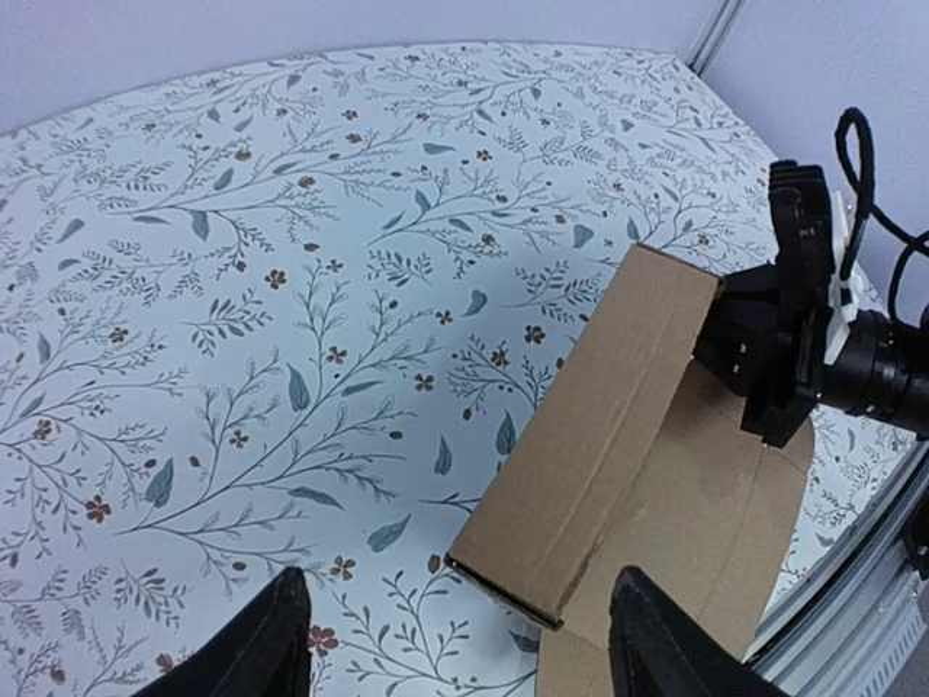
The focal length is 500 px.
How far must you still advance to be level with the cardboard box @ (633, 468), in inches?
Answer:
3.2 inches.
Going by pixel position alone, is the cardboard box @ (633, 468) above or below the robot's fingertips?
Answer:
Above.
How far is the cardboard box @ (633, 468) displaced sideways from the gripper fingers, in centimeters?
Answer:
Right by 6.7 centimeters.
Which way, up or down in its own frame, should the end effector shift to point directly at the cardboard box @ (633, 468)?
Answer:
Down.
